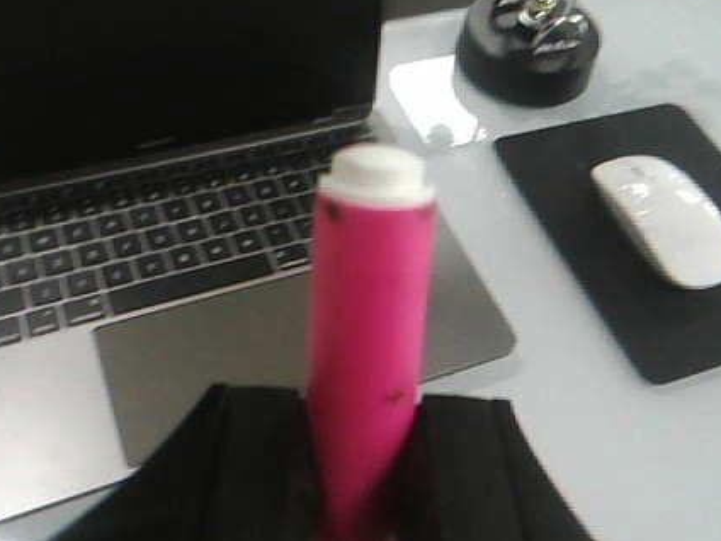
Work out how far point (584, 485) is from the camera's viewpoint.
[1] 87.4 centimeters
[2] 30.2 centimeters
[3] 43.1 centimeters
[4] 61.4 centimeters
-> [3]
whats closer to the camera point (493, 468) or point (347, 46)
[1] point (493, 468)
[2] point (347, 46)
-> [1]
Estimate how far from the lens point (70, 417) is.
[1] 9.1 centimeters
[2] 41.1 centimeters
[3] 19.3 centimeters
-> [2]
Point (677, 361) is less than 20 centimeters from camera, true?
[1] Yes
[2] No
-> [2]
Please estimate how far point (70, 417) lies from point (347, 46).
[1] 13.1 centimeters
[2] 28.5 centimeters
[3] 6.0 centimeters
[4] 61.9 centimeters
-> [2]
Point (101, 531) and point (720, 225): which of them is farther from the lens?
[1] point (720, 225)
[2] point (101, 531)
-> [1]
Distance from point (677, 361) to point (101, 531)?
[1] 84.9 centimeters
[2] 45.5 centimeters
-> [2]
